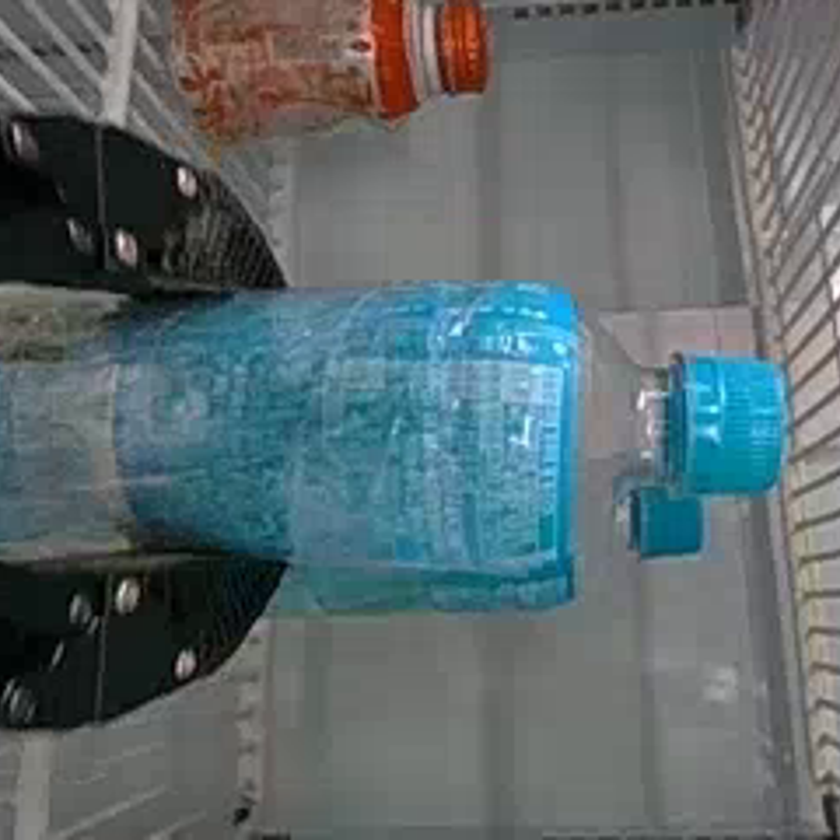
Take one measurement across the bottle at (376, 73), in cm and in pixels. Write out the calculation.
Actual size ~ 12.9 cm
Endpoints: (176, 73), (488, 73)
Size in pixels = 488 - 176 = 312 px
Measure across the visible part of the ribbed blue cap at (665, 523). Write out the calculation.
Actual size ~ 2.4 cm
Endpoints: (631, 523), (701, 523)
Size in pixels = 701 - 631 = 70 px
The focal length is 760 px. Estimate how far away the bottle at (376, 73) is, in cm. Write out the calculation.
Distance from the camera = focal length * actual size / size in pixels = 760 * 12.9 / 312 = 31.4 cm
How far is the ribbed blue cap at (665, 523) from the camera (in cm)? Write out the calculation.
Distance from the camera = focal length * actual size / size in pixels = 760 * 2.4 / 70 = 26.1 cm
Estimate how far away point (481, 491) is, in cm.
12.3
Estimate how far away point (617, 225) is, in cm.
46.6
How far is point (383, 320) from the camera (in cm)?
13.2
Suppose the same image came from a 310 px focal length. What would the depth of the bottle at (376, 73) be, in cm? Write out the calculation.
Distance from the camera = focal length * actual size / size in pixels = 310 * 12.9 / 312 = 12.8 cm
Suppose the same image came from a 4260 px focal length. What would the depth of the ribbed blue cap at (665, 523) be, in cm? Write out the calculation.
Distance from the camera = focal length * actual size / size in pixels = 4260 * 2.4 / 70 = 146.1 cm
